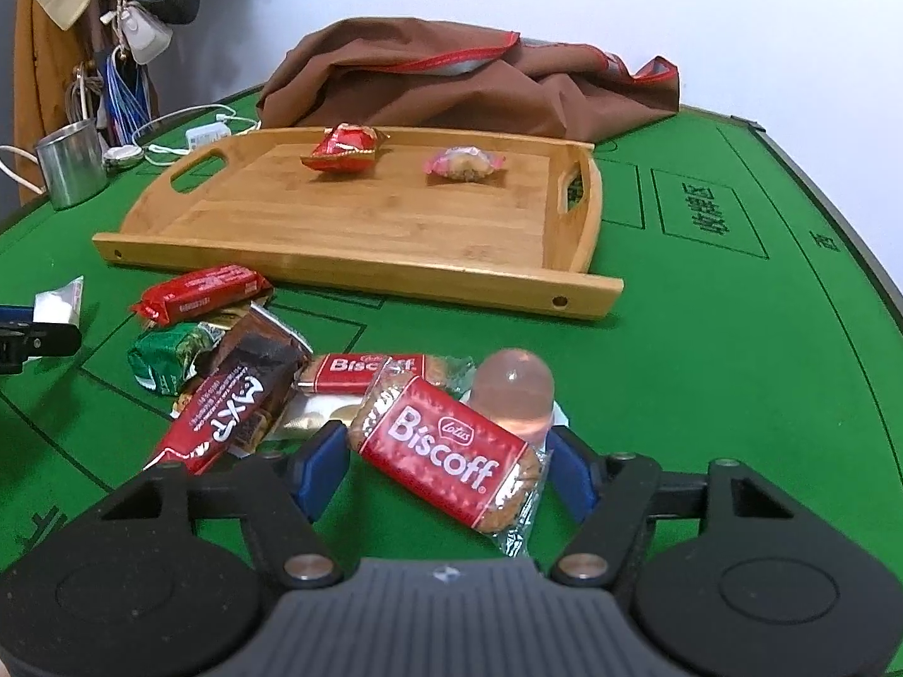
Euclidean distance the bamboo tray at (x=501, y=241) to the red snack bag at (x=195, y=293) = 186 mm
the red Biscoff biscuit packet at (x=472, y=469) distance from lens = 133 mm
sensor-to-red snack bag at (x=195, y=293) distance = 225 mm
